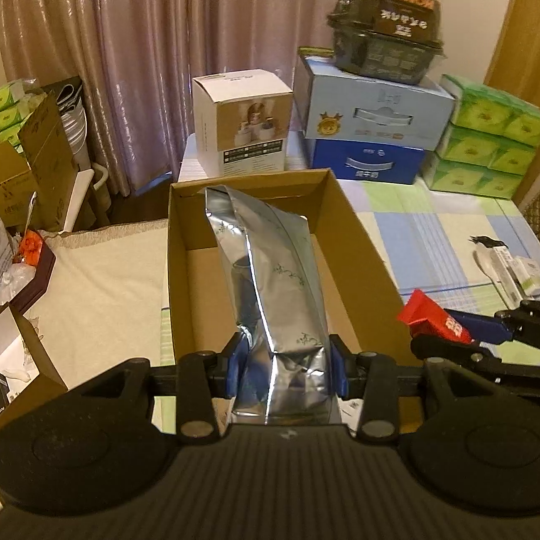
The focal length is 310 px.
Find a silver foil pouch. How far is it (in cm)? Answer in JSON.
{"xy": [285, 385], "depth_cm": 10.8}
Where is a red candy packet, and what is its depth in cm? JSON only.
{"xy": [423, 315], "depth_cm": 18.4}
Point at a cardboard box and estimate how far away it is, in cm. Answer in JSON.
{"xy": [241, 109], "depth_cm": 42.2}
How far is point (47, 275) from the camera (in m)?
0.69
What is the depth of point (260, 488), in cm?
4.4
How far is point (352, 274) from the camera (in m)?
0.38
